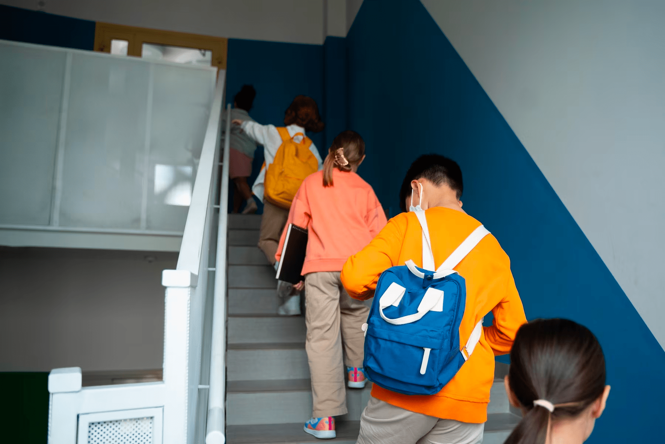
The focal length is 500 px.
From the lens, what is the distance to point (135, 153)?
3.90 m

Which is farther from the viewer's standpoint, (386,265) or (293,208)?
(293,208)

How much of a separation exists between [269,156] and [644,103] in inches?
82.1

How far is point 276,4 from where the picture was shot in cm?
636

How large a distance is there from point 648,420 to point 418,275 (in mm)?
1172

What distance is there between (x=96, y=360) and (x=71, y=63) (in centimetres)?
320

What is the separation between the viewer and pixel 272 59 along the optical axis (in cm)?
625

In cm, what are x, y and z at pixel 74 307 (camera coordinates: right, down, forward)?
(-283, 94, 546)

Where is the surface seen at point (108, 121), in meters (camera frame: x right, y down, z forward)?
(-1.74, -0.78, 3.86)

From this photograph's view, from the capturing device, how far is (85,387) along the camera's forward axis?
871 millimetres

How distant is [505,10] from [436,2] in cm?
103

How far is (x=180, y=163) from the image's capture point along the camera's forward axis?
3994 mm

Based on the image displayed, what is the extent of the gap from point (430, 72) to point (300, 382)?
8.01ft

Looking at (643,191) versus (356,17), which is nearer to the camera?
(643,191)

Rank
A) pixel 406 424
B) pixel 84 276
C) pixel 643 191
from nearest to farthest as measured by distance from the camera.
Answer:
1. pixel 406 424
2. pixel 643 191
3. pixel 84 276

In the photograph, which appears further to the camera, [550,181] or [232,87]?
[232,87]

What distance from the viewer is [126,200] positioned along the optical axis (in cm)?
386

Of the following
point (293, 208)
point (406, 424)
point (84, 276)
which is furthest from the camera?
point (84, 276)

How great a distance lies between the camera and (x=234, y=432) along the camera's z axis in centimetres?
209

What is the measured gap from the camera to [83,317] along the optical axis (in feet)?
17.9

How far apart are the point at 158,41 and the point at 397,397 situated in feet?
19.3

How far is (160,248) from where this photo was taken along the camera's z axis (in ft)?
12.8

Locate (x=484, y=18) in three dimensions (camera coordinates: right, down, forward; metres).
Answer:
(0.90, -1.20, 2.93)
